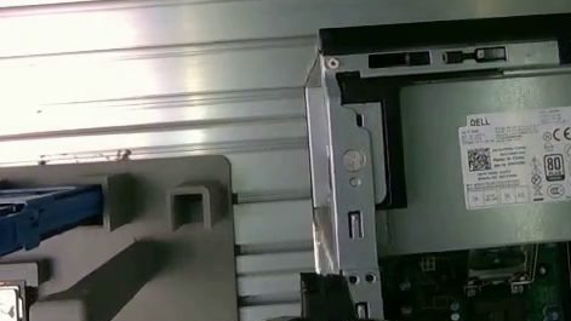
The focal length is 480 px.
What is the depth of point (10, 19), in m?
0.377
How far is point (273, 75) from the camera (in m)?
0.377
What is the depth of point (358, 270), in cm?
19.9
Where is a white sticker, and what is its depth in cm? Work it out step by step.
Position in the image: (559, 154)
Endpoints: (541, 109), (549, 200)
Apparent span = √((549 - 541)² + (200 - 109)²) = 91 px
True span ≈ 4.1 cm
Distance = focal length · true span / apparent span = 480 · 4.1 / 91 = 21.6 cm
